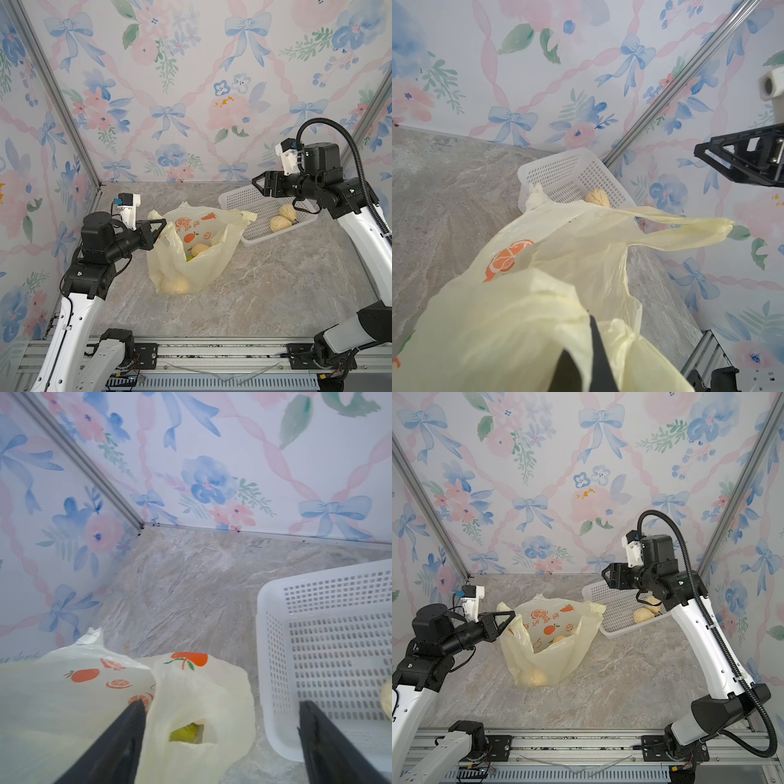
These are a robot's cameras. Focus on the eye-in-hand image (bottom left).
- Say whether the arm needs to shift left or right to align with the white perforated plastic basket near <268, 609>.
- Right.
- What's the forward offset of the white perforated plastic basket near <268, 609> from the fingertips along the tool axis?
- 11.9 in.
